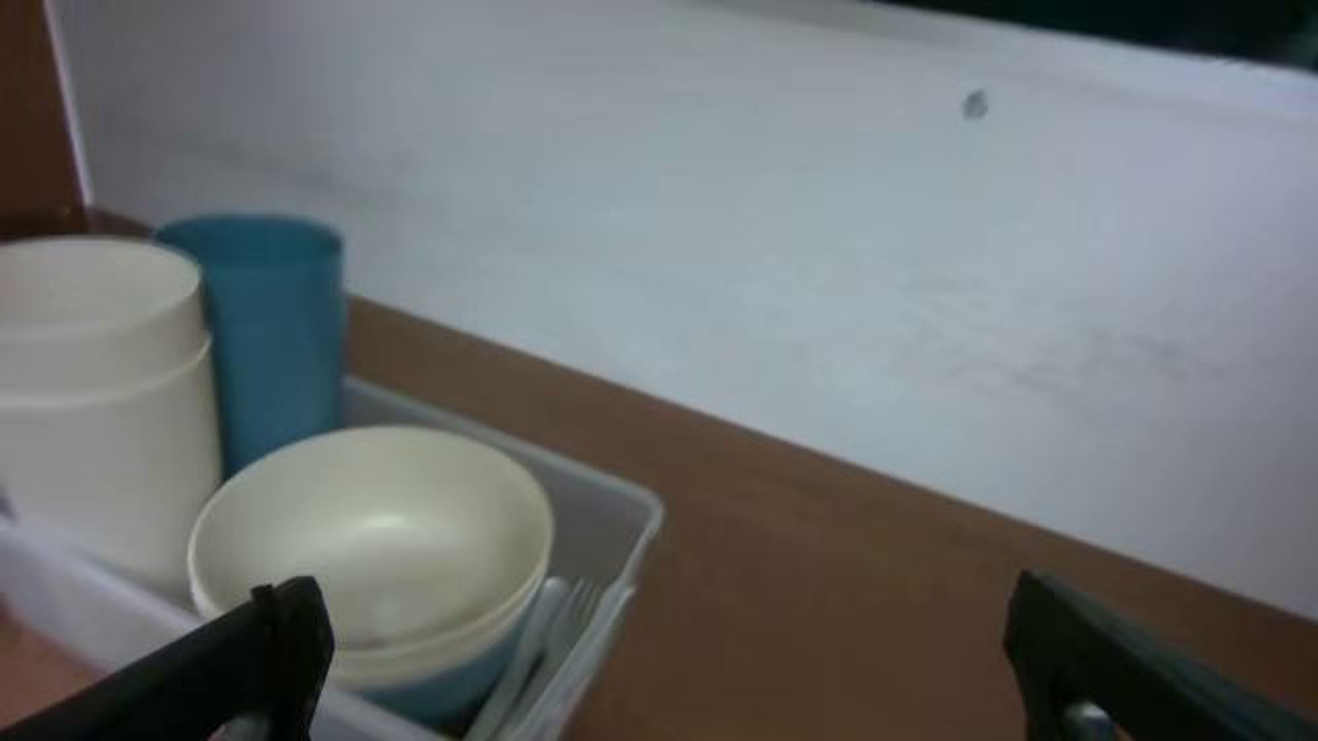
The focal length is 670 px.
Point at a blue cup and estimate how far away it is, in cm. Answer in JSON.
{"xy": [272, 377], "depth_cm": 35.6}
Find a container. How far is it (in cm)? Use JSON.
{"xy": [71, 600], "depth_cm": 29.5}
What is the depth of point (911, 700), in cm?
41.1
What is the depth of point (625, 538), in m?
0.396
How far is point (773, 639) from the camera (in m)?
0.435
